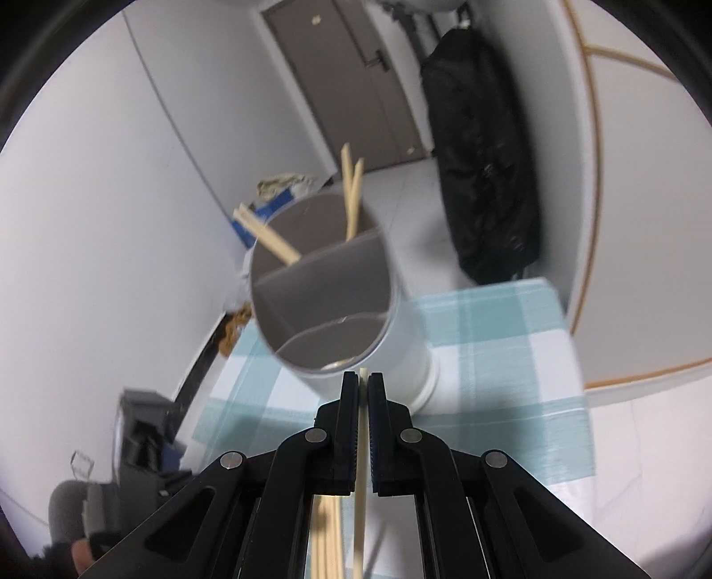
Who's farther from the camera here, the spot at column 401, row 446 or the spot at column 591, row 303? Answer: The spot at column 591, row 303, it's more distant.
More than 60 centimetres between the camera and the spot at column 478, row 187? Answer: no
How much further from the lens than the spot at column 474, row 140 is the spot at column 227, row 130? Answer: 93.7 centimetres farther.
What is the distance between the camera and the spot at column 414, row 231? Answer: I'd say 127.7 centimetres.
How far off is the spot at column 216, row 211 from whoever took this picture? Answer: Somewhere near 122.4 centimetres.
